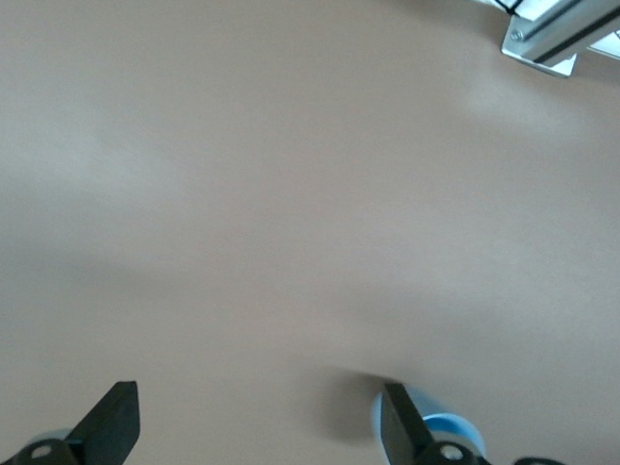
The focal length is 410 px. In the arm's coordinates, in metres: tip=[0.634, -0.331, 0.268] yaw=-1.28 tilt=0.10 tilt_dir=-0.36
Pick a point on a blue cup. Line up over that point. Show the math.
Blue cup: pixel (451, 427)
Where the gripper would land: (261, 308)
Gap right in the picture ~ 0.168 m
Gap up in the picture ~ -0.100 m
Picture right, in the arm's axes = (cos(yaw), sin(yaw)) = (cos(-1.28), sin(-1.28)) = (0.287, -0.958)
Picture up, in the arm's axes = (-sin(yaw), cos(yaw)) = (0.958, 0.287)
Move = gap right * picture right + gap up * picture up = 0.168 * (0.287, -0.958) + (-0.100) * (0.958, 0.287) = (-0.048, -0.190) m
New position = tip + move = (0.634, -0.331) + (-0.048, -0.190) = (0.586, -0.521) m
Distance to move = sqrt((-0.048)**2 + (-0.190)**2) = 0.196 m
Lined up before the move (within 0.02 m)? 0.196 >= 0.02, so no
